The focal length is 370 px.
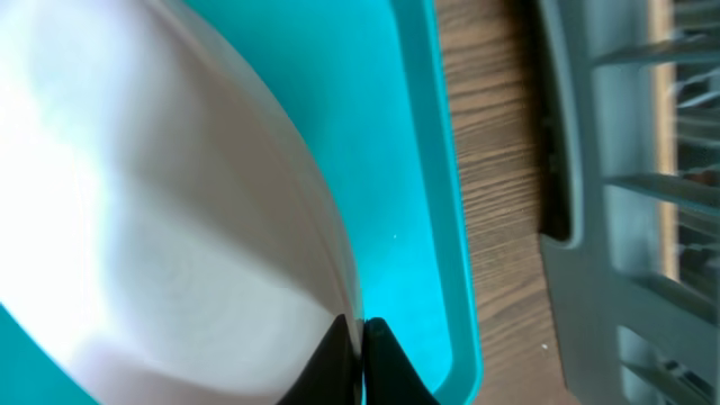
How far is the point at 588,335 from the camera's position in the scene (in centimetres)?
22.0

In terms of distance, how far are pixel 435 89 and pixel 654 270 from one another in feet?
0.419

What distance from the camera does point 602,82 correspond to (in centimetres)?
14.3

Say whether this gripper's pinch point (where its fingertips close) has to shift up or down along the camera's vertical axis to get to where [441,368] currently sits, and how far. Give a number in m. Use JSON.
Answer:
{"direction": "down", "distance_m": 0.077}

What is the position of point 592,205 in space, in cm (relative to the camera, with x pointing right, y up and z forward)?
(11.1, -0.1, 17.5)

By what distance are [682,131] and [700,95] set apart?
20mm

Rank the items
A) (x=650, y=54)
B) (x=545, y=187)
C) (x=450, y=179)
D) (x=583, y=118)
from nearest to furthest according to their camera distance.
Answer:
1. (x=650, y=54)
2. (x=583, y=118)
3. (x=450, y=179)
4. (x=545, y=187)

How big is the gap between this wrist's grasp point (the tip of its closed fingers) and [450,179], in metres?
0.113

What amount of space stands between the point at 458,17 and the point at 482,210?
105 mm

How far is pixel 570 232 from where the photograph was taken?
0.199 meters

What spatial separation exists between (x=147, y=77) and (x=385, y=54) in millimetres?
104

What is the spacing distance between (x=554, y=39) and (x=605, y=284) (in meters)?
0.124

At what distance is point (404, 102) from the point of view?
184mm

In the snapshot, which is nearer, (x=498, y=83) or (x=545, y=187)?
(x=498, y=83)

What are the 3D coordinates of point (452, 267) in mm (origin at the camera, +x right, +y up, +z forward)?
(53, -37, 211)

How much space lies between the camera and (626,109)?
14.0 cm

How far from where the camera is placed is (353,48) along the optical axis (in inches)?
6.78

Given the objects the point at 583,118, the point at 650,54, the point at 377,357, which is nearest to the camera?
the point at 377,357

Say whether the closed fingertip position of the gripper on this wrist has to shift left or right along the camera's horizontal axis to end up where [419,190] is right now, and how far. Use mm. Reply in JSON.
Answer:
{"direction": "right", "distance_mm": 33}

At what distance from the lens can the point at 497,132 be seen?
0.202 meters

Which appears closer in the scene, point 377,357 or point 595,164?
point 377,357

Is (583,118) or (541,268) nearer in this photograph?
(583,118)

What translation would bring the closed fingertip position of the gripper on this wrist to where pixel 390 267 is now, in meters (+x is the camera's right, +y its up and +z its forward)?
(0.018, -0.003, 0.118)

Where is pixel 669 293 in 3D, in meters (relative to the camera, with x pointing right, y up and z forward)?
(0.132, -0.038, 0.154)

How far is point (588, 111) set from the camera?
0.506 feet

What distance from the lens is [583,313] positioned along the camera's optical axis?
21.7cm

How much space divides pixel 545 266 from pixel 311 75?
0.609 feet
